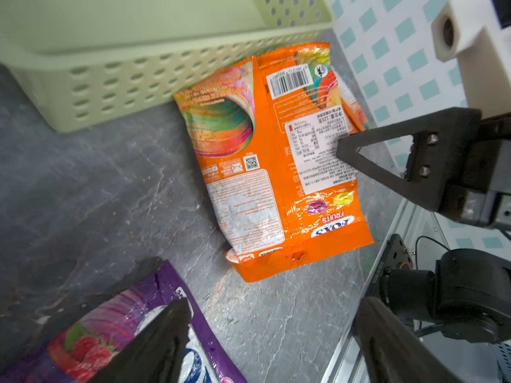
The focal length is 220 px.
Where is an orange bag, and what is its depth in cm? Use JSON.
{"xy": [264, 114], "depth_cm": 18.4}
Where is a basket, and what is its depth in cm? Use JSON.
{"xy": [98, 60], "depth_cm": 10.5}
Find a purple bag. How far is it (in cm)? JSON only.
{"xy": [62, 365], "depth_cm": 11.4}
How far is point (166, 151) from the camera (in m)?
0.19
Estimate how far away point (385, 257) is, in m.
0.35
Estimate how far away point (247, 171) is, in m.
0.18
